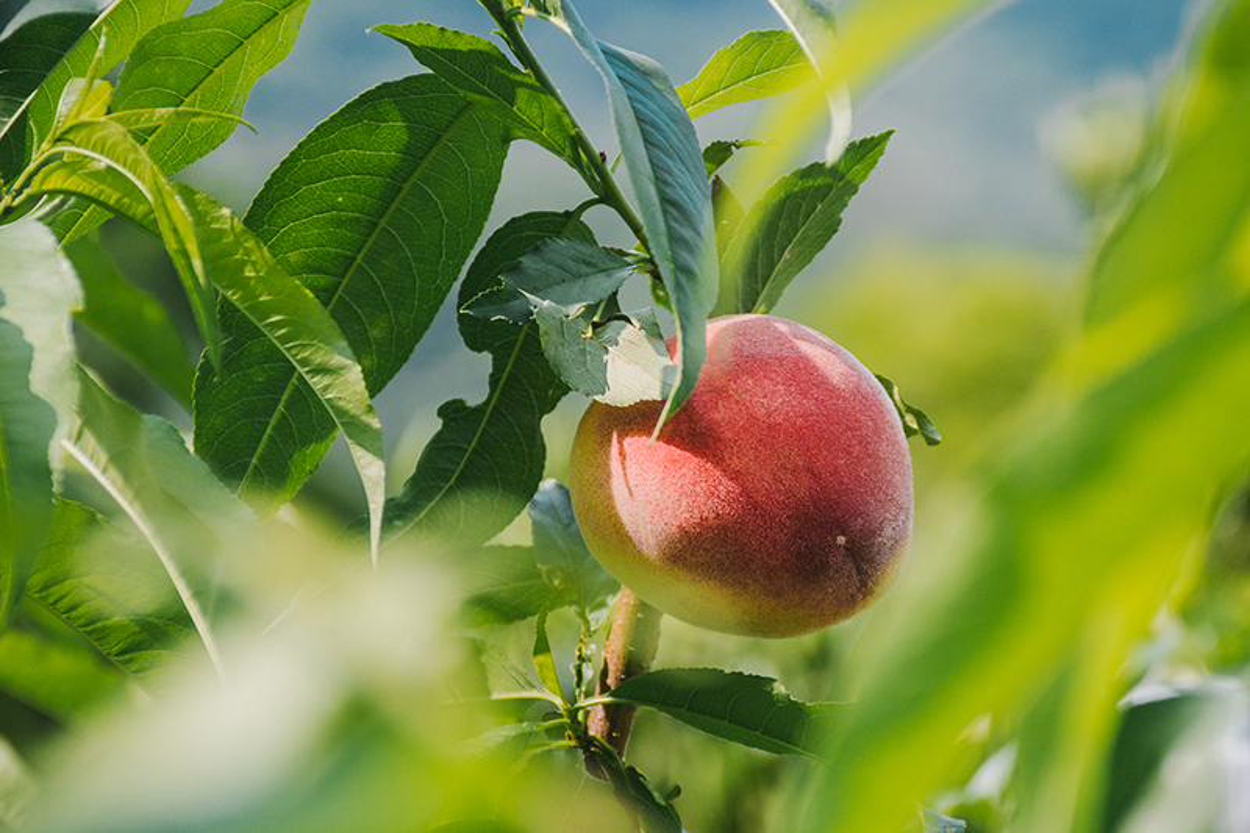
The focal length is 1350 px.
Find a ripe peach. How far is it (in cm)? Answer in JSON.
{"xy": [750, 485], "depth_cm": 28.0}
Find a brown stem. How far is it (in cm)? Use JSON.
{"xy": [619, 668], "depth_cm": 32.1}
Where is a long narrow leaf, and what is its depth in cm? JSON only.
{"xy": [355, 263], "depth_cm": 30.7}
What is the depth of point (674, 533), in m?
0.281
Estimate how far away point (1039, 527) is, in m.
0.128
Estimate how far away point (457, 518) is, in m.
0.317
